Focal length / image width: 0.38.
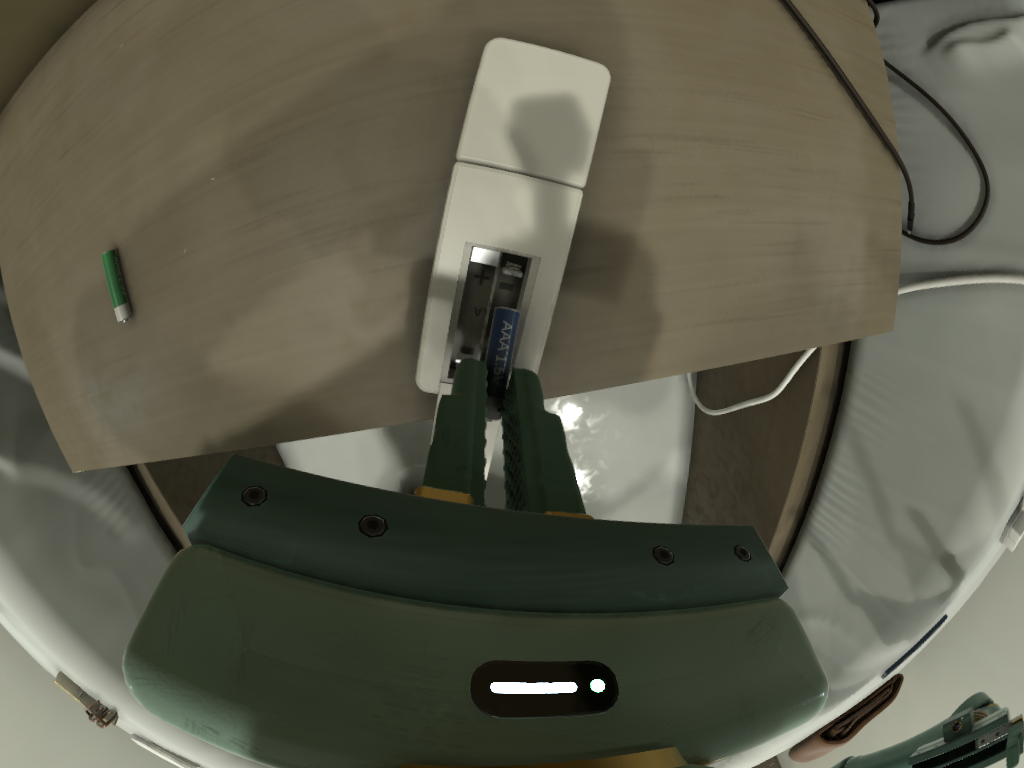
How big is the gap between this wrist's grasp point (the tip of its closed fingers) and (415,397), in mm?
57

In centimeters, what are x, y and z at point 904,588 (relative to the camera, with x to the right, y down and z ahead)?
(44.3, 23.1, 23.8)

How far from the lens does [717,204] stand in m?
0.163

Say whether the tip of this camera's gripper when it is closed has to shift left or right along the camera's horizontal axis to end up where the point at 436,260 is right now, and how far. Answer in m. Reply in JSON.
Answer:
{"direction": "left", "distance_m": 0.023}

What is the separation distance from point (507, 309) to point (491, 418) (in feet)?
0.137

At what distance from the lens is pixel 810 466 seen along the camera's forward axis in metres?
0.408

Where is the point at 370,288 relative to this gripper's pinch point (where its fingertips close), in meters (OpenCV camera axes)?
(-0.058, -0.044, 0.015)

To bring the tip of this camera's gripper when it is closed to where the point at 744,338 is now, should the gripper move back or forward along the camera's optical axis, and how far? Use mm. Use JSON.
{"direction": "forward", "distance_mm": 41}

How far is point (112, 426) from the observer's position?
0.180 meters

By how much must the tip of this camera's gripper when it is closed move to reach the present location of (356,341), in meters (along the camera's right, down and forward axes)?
(-0.067, -0.021, 0.025)

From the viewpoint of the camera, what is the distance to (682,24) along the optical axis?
0.122 metres

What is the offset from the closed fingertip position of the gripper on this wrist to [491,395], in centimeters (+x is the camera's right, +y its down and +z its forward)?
(-0.1, 0.3, -0.4)

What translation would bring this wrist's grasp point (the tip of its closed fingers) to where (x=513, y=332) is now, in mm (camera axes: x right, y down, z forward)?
(7, -21, -3)

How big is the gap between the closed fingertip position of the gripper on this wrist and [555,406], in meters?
0.533

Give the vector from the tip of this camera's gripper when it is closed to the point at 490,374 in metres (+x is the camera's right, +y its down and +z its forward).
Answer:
(-0.001, -0.004, -0.004)

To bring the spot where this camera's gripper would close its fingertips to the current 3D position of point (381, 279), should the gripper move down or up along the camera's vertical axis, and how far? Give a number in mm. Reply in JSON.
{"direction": "up", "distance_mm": 48}

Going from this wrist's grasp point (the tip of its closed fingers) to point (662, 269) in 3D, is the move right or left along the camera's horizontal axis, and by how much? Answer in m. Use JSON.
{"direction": "right", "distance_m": 0.080}

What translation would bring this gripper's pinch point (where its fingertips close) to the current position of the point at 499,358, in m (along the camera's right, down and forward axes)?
(0.002, -0.010, -0.005)
